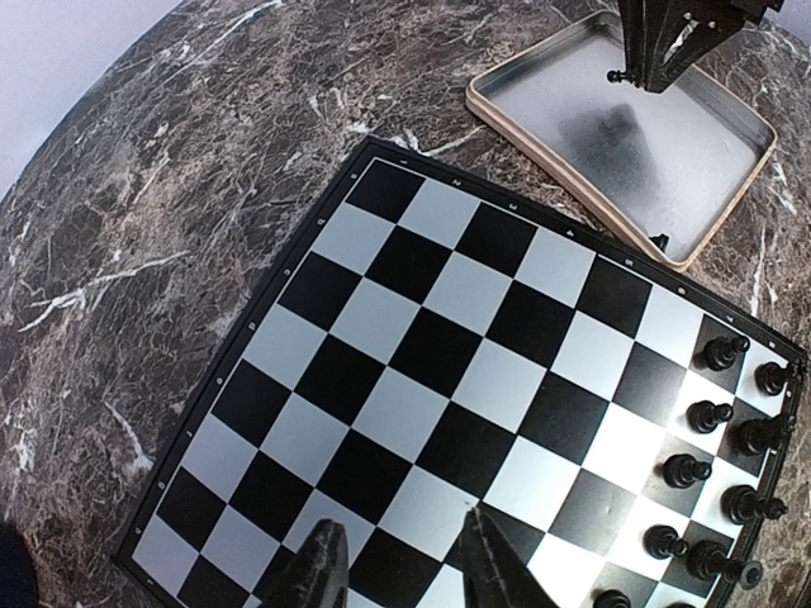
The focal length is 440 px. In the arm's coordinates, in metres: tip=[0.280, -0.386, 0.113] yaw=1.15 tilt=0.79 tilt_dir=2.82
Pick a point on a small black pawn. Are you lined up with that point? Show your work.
Small black pawn: pixel (705, 414)
Spot straight below the gripper: (423, 504)
Offset right in the picture ~ 0.129 m
Offset up in the picture ~ 0.027 m
Picture right, in the arm's axes = (cos(yaw), sin(yaw)) = (cos(1.15), sin(1.15)) = (0.408, 0.913)
Picture up, in the arm's axes = (-sin(yaw), cos(yaw)) = (-0.913, 0.408)
Move = offset right * picture right + offset up * picture up = 0.129 * (0.408, 0.913) + 0.027 * (-0.913, 0.408) = (0.028, 0.129) m
Goal = tip + move = (0.280, -0.386) + (0.028, 0.129) = (0.308, -0.257) m
Distance to move = sqrt(0.028**2 + 0.129**2) = 0.132 m
Lined up (within 0.02 m)? 0.132 >= 0.02, so no
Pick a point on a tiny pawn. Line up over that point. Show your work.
Tiny pawn: pixel (722, 351)
Spot straight below the gripper: (423, 504)
Offset right in the picture ~ 0.144 m
Offset up in the picture ~ 0.055 m
Picture right, in the arm's axes = (cos(yaw), sin(yaw)) = (cos(1.15), sin(1.15)) = (0.408, 0.913)
Picture up, in the arm's axes = (-sin(yaw), cos(yaw)) = (-0.913, 0.408)
Move = offset right * picture right + offset up * picture up = 0.144 * (0.408, 0.913) + 0.055 * (-0.913, 0.408) = (0.009, 0.154) m
Goal = tip + move = (0.280, -0.386) + (0.009, 0.154) = (0.289, -0.232) m
Distance to move = sqrt(0.009**2 + 0.154**2) = 0.154 m
Lined up before moving (within 0.02 m)? 0.154 >= 0.02, so no
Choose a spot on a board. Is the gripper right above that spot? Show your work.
Board: pixel (449, 348)
Spot straight below the gripper: (423, 504)
Offset right in the picture ~ 0.012 m
Offset up in the picture ~ 0.068 m
Picture right, in the arm's axes = (cos(yaw), sin(yaw)) = (cos(1.15), sin(1.15)) = (0.408, 0.913)
Picture up, in the arm's axes = (-sin(yaw), cos(yaw)) = (-0.913, 0.408)
Move = offset right * picture right + offset up * picture up = 0.012 * (0.408, 0.913) + 0.068 * (-0.913, 0.408) = (-0.057, 0.039) m
Goal = tip + move = (0.280, -0.386) + (-0.057, 0.039) = (0.223, -0.347) m
Distance to move = sqrt((-0.057)**2 + 0.039**2) = 0.069 m
Lined up (within 0.02 m)? 0.069 >= 0.02, so no
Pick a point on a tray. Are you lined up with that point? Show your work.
Tray: pixel (665, 164)
Spot straight below the gripper: (423, 504)
Offset right in the picture ~ 0.159 m
Offset up in the picture ~ 0.179 m
Picture right, in the arm's axes = (cos(yaw), sin(yaw)) = (cos(1.15), sin(1.15)) = (0.408, 0.913)
Picture up, in the arm's axes = (-sin(yaw), cos(yaw)) = (-0.913, 0.408)
Move = offset right * picture right + offset up * picture up = 0.159 * (0.408, 0.913) + 0.179 * (-0.913, 0.408) = (-0.099, 0.218) m
Goal = tip + move = (0.280, -0.386) + (-0.099, 0.218) = (0.181, -0.168) m
Distance to move = sqrt((-0.099)**2 + 0.218**2) = 0.239 m
Lined up (within 0.02 m)? 0.239 >= 0.02, so no
